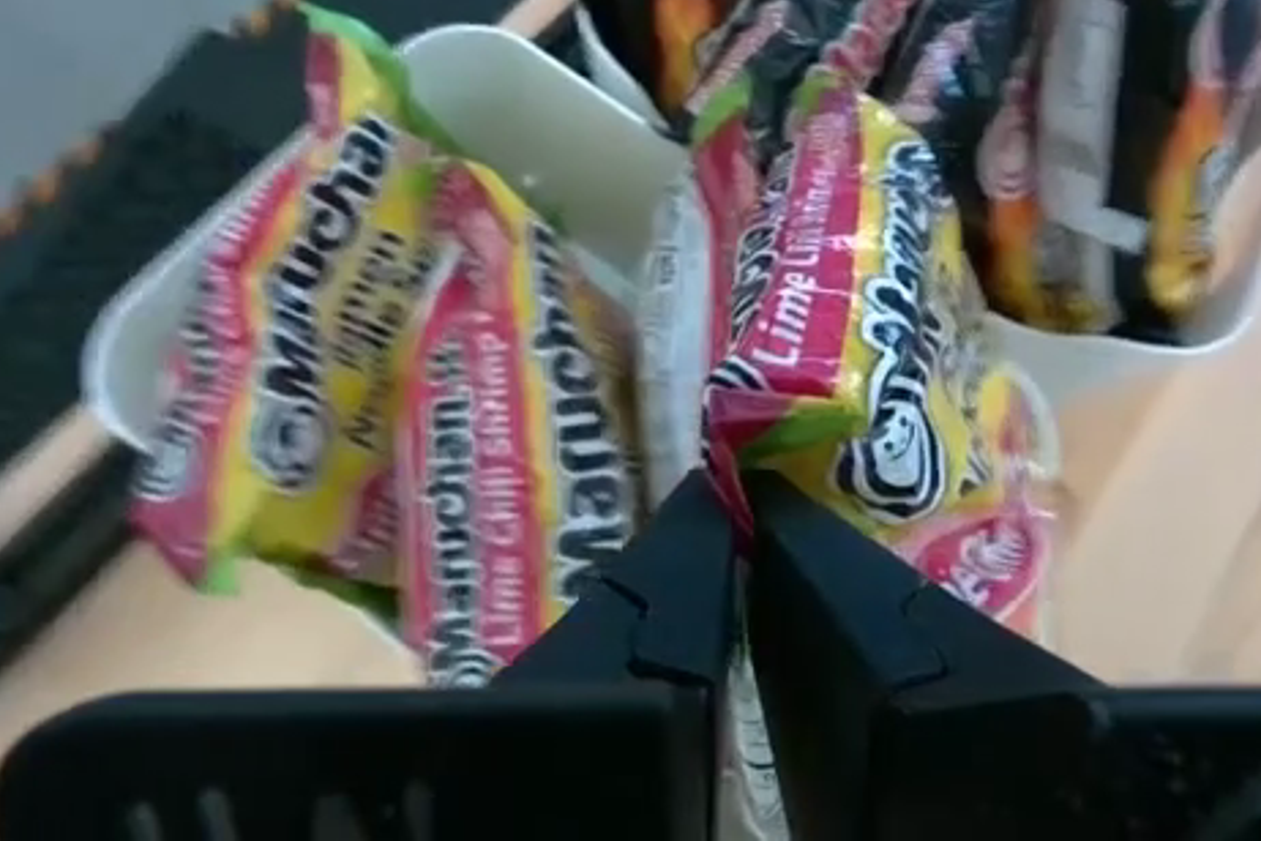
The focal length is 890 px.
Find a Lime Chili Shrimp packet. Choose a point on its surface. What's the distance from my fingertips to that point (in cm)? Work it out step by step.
Where the fingertips would meet: at (734, 514), depth ≈ 11.0 cm
Lime Chili Shrimp packet: at (266, 481), depth ≈ 17.7 cm
Ahead = object depth - fingertip depth = 17.7 - 11.0 = 6.7 cm
Right of the fingertips ≈ -8.8 cm
Down from the fingertips ≈ 0.6 cm
Total distance = √(ahead² + right² + down²) = √(6.7² + (-8.8)² + 0.6²) = 11.1 cm
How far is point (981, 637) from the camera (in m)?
0.064
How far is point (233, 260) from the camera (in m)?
0.189
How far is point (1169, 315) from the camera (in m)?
0.232
